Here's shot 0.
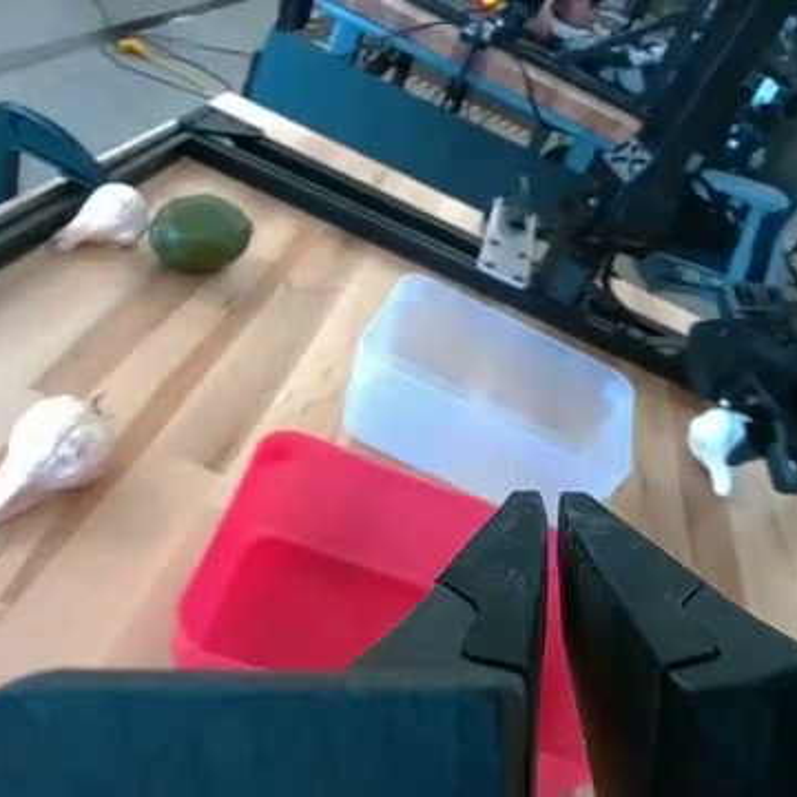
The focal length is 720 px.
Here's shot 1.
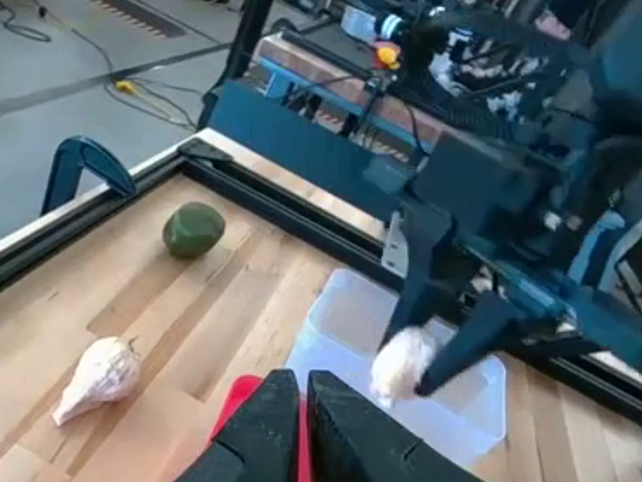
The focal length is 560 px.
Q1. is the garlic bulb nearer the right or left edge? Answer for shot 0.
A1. Left

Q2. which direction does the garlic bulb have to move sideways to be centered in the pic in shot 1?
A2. Right

